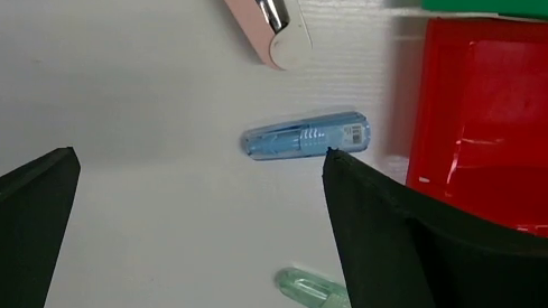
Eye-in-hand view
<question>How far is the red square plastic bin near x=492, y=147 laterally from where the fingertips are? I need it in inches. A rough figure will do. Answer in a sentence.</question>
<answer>The side offset from the fingertips to the red square plastic bin near x=492, y=147 works out to 8 inches to the right.</answer>
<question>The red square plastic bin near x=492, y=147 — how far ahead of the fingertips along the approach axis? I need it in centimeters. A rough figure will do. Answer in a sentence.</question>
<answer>Ignoring sideways offset, the red square plastic bin near x=492, y=147 is ahead of the fingertips along the gripper's axis by 9 centimeters.</answer>
